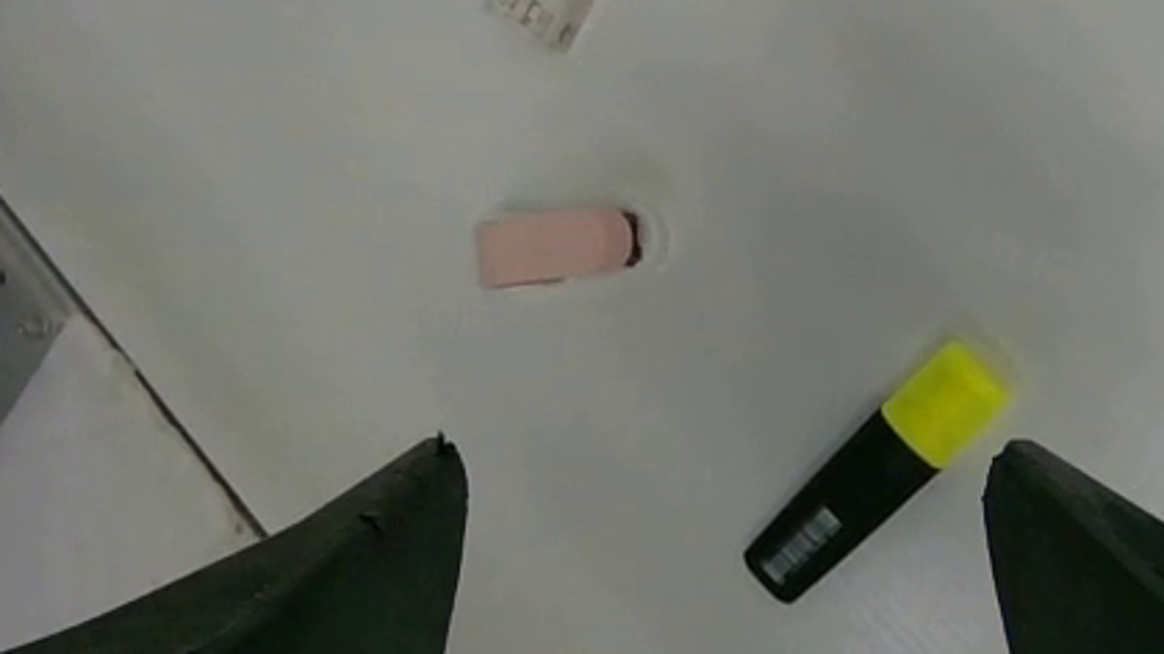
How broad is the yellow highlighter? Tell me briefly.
Close to 2.6 centimetres.

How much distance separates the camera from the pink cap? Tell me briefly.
About 35.3 centimetres.

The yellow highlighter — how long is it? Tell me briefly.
10.4 centimetres or so.

